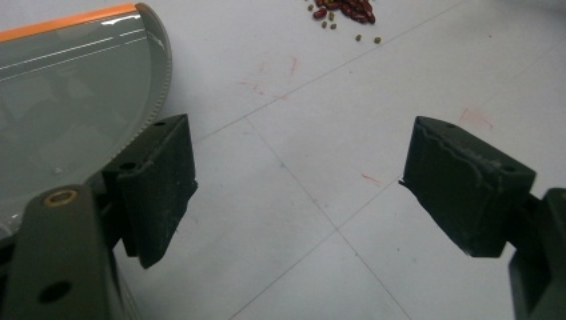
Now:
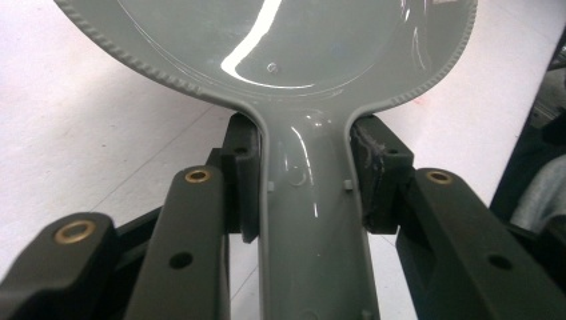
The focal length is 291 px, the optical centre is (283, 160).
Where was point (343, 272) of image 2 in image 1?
out of view
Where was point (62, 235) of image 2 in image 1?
on the gripper
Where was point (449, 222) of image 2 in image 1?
on the gripper
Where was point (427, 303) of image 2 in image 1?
on the gripper
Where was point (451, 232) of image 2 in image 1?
on the gripper
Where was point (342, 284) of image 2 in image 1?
out of view
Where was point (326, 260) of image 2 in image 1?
out of view
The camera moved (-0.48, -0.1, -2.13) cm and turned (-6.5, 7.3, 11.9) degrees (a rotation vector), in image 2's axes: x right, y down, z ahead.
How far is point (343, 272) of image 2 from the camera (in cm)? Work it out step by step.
Match in image 1: out of view, so can't triangulate
Depth ≈ 8.2 cm
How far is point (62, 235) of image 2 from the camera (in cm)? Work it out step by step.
Match in image 1: it moves with the camera, so can't triangulate
Depth ≈ 5.9 cm
